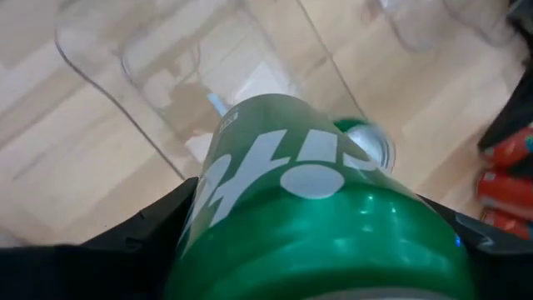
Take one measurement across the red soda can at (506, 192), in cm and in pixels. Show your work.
Physical span: about 5.2 cm
Edge pixels: (501, 210), (511, 177)
Span in pixels = sqrt((511 - 501)^2 + (210 - 177)^2) = 34 px
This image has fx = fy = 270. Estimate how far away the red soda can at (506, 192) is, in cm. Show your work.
Distance = focal length * physical span / span in pixels = 270 * 5.2 / 34 = 41.3 cm
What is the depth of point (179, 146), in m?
0.298
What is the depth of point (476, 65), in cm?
38.8
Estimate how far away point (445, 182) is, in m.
0.412
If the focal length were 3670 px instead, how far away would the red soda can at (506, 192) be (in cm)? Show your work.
Distance = focal length * physical span / span in pixels = 3670 * 5.2 / 34 = 561.3 cm
